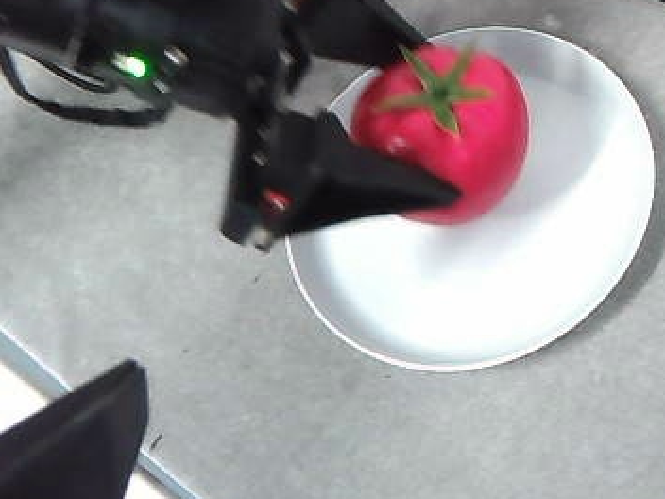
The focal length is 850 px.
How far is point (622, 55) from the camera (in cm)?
44.1
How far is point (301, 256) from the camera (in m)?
0.428
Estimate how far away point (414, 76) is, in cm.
36.0
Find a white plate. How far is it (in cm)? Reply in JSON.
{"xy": [473, 295], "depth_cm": 40.1}
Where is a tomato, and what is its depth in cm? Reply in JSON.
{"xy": [444, 112], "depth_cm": 34.7}
